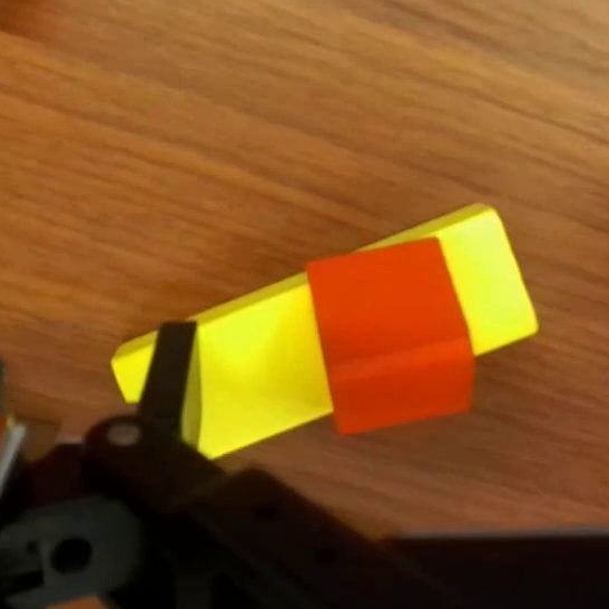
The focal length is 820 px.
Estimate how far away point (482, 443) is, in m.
0.206
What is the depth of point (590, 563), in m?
0.092
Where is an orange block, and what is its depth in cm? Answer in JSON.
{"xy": [398, 352], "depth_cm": 16.0}
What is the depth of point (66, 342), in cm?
20.1
